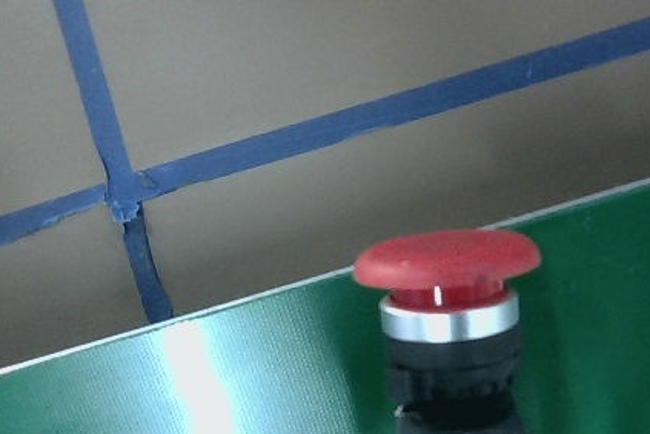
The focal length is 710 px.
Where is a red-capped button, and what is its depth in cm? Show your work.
Pixel: (457, 268)
Opposite edges: (355, 269), (533, 269)
Size in pixels = 533 - 355 = 178 px
True size: about 4.0 cm
Distance from the camera = focal length * true size / size in pixels = 710 * 4.0 / 178 = 16.0 cm
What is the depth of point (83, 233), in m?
0.25
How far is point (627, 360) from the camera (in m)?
0.17
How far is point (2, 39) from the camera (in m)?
0.24
